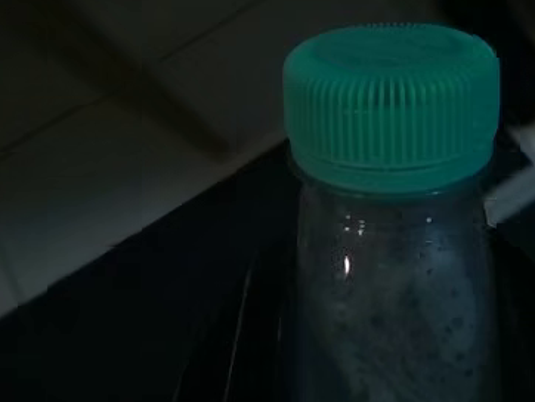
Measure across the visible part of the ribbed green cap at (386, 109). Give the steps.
Physical span: about 2.8 cm
Opposite edges: (284, 109), (500, 109)
Apparent span = 500 - 284 = 216 px
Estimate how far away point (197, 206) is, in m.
0.67
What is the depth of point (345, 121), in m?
0.07
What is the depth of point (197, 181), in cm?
67.9
